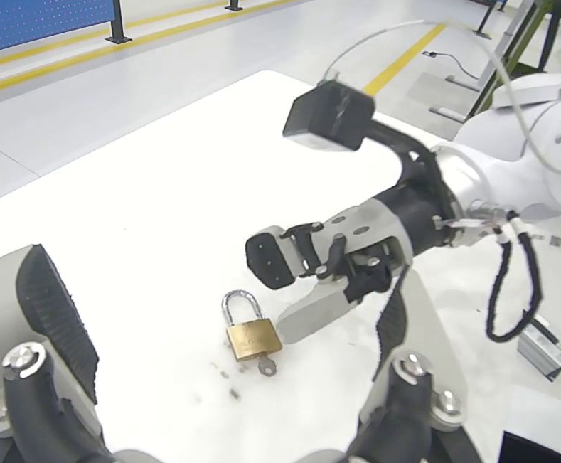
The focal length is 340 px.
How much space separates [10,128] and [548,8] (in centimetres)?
242.1

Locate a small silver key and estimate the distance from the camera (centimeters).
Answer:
(269, 365), 30.7 centimeters

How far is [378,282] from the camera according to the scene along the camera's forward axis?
0.245 m

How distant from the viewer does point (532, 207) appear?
0.826 feet

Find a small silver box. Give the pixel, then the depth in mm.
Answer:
[547, 348], 1092 mm

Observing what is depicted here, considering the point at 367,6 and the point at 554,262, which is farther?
the point at 367,6

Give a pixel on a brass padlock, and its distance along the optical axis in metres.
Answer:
(251, 333), 0.315 metres

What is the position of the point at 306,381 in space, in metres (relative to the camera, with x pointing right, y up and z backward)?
(0.025, -0.138, -0.307)

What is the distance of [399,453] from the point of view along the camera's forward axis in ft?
0.221

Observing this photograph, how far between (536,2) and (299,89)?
59.67 inches

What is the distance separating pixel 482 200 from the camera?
9.73 inches

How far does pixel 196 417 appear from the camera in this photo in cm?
26.4

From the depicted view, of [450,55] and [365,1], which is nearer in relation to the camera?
[450,55]

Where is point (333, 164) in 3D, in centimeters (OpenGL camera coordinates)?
(8.6, 10.8, -57.6)

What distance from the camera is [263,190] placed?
1.614 feet

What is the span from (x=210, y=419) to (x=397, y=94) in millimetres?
2696

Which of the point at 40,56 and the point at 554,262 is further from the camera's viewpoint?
the point at 40,56

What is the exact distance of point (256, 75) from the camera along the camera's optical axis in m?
0.767

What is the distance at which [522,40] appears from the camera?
5.492 feet

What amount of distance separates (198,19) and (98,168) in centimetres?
312.2
